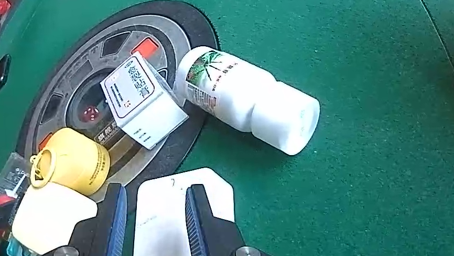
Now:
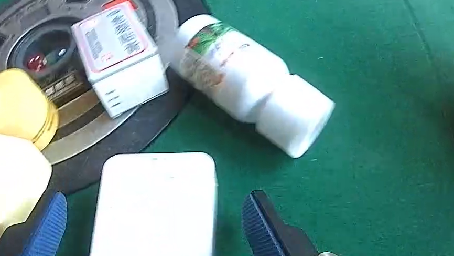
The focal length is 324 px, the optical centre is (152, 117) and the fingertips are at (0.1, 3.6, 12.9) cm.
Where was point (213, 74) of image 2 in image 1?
[209, 99]
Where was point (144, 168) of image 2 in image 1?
[166, 186]
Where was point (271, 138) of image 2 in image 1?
[267, 142]
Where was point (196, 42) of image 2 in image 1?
[191, 75]
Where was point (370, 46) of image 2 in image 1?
[367, 20]
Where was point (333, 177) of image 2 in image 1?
[336, 164]
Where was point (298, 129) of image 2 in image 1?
[283, 130]
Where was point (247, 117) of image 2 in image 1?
[244, 128]
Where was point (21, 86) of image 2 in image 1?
[71, 142]
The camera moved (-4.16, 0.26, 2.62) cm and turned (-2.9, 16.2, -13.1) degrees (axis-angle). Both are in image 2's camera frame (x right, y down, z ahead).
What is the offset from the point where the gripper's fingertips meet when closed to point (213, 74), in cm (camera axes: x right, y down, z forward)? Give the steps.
In image 1: (209, 99)
Lens distortion: small
Without the rotation = (209, 99) rotated by (2.9, -16.2, 13.1) degrees = (122, 86)
Parallax in x = 122 − 213 = -91 px
Pixels from centre = 122 − 152 = -30 px
Depth = (focal length × move right − pixels from centre × move ahead) / parallax = (324 × (-4.16) − (-30) × 2.62) / (-91) = (-1347.84 − (-78.6)) / (-91) = -1269.24 / (-91) = 13.9 cm
Right of the camera = (x − centre x) × depth / focal length = (213 − 152) × 13.9 / 324 = 2.6 cm
Down from the camera = (y − centre y) × depth / focal length = (74 − 117) × 13.9 / 324 = -1.8 cm
Offset = (right, down, depth) − fingertips = (2.6, -1.8, 13.9) − (0.1, 3.6, 12.9) = (2.5, -5.4, 1.0) cm
Between the fingers? no
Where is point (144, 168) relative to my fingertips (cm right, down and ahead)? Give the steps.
In image 1: (166, 186)
Lens distortion: small
Without the rotation = (166, 186) rotated by (2.9, -16.2, 13.1) degrees = (59, 162)
Parallax in x = 59 − 144 = -85 px
Pixels from centre = 59 − 152 = -93 px
Depth = (focal length × move right − pixels from centre × move ahead) / parallax = (324 × (-4.16) − (-93) × 2.62) / (-85) = (-1347.84 − (-243.66)) / (-85) = -1104.18 / (-85) = 13.0 cm
Right of the camera = (x − centre x) × depth / focal length = (144 − 152) × 13.0 / 324 = -0.3 cm
Down from the camera = (y − centre y) × depth / focal length = (168 − 117) × 13.0 / 324 = 2.0 cm
Offset = (right, down, depth) − fingertips = (-0.3, 2.0, 13.0) − (0.1, 3.6, 12.9) = (-0.4, -1.6, 0.1) cm
Between the fingers? maybe
